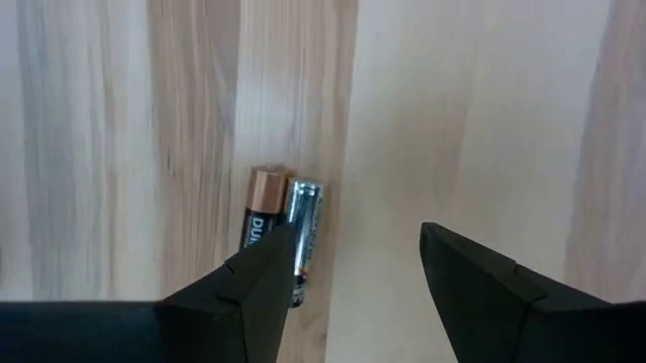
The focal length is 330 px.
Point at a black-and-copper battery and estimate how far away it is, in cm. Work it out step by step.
Location: (267, 182)
Endpoints: (246, 205), (280, 210)
Span in pixels = sqrt((280 - 246)^2 + (210 - 205)^2) = 34 px
Physical span: about 1.3 cm
Depth = focal length * physical span / span in pixels = 330 * 1.3 / 34 = 12.6 cm
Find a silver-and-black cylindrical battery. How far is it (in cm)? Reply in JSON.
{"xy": [304, 200], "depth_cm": 11.5}
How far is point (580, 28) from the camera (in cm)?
11.3
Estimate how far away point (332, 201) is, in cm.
12.5
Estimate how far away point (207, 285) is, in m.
0.07
